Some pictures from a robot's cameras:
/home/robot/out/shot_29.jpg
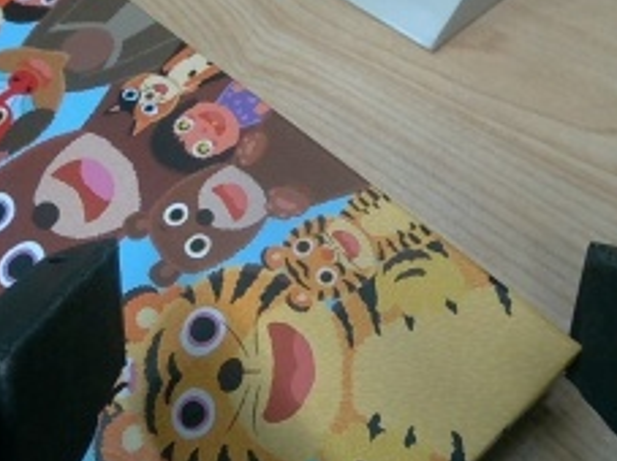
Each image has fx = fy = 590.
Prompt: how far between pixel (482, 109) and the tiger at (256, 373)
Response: It comes to 84 millimetres.

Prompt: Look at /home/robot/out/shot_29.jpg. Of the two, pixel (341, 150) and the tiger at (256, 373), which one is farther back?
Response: Pixel (341, 150), by depth.

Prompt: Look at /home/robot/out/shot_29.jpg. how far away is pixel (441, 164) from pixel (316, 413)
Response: Straight line: 67 millimetres.

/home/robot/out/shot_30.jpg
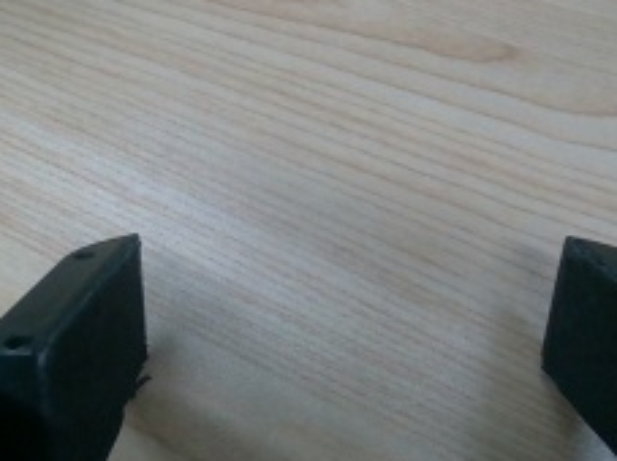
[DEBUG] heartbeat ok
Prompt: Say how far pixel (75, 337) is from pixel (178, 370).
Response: Approximately 37 millimetres.

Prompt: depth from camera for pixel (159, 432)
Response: Its depth is about 97 millimetres.

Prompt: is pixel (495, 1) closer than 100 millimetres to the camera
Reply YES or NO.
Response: NO

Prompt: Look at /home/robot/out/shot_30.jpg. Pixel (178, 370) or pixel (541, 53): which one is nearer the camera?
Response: Pixel (178, 370) is the nearer one.

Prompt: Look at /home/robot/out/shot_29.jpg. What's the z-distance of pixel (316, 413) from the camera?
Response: It's roughly 103 millimetres from the lens.

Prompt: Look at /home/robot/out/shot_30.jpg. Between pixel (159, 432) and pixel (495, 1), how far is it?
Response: It's about 128 millimetres.

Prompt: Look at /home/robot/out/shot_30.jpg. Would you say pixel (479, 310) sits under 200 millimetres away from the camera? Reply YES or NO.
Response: YES

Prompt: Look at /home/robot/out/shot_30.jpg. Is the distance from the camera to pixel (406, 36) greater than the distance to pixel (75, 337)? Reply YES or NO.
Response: YES

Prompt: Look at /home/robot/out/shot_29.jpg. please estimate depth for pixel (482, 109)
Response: Close to 145 millimetres.

